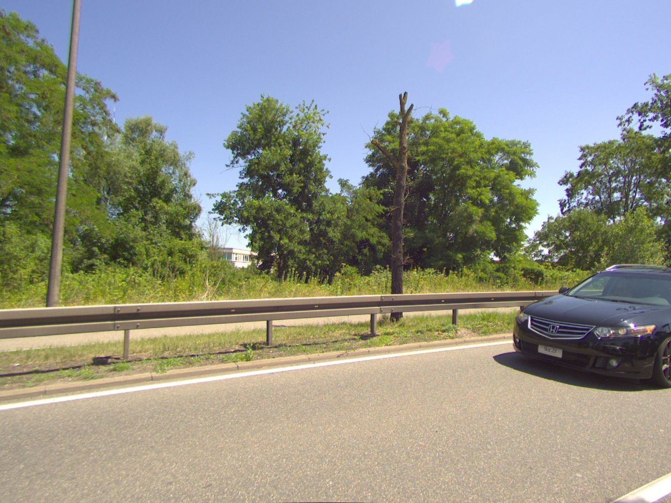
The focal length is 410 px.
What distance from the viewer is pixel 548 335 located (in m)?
6.05

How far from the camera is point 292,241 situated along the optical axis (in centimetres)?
1933

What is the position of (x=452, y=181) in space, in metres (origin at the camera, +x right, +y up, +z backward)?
(6.70, 3.86, -23.82)

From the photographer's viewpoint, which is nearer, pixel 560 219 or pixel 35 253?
pixel 35 253

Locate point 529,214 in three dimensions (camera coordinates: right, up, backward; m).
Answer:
(12.83, 2.34, -27.68)

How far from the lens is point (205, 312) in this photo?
5.54 m

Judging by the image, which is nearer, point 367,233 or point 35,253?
point 35,253

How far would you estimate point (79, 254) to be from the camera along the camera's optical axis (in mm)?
19955

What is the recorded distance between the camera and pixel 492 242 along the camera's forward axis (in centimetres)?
2461

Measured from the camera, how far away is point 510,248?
86.0ft

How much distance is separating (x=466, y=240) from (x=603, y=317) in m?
22.0

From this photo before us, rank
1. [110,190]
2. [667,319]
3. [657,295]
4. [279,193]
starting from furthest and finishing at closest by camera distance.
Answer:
[110,190] > [279,193] > [657,295] > [667,319]

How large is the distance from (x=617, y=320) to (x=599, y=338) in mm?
313

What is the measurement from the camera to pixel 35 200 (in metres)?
15.9

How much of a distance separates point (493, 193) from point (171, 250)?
2187cm

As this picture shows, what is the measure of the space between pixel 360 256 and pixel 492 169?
30.6 feet

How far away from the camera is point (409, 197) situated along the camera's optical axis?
2515cm

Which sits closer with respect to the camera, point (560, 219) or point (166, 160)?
point (166, 160)

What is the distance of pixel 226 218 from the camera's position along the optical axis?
19.1 metres

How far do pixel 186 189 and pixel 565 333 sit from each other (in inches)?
998

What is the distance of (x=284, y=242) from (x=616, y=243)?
19.1 meters

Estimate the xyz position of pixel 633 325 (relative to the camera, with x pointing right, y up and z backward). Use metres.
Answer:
(3.77, -0.90, -5.30)

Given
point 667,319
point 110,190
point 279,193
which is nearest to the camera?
point 667,319
